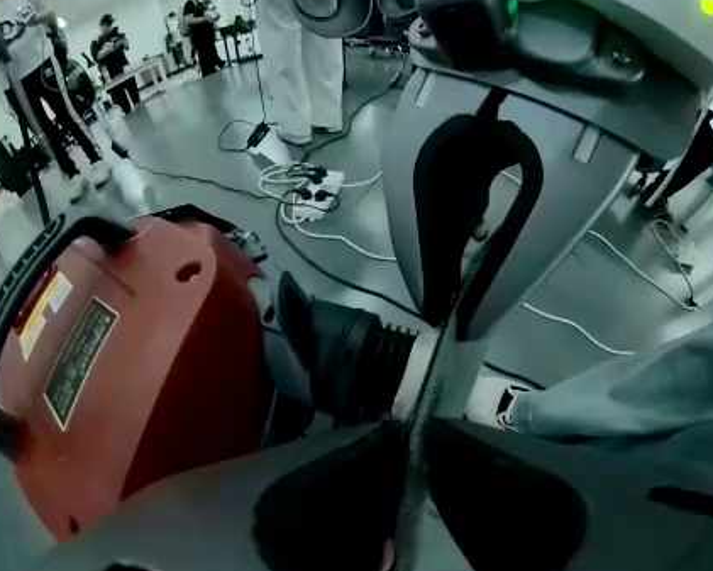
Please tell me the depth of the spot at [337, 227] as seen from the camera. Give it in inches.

30.6 inches

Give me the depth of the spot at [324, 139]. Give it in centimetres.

112.2 centimetres

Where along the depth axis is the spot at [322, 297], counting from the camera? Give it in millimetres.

644 millimetres

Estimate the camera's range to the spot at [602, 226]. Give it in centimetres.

72.7 centimetres

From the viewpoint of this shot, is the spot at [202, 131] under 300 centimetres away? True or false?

true

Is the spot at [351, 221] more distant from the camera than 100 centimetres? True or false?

false

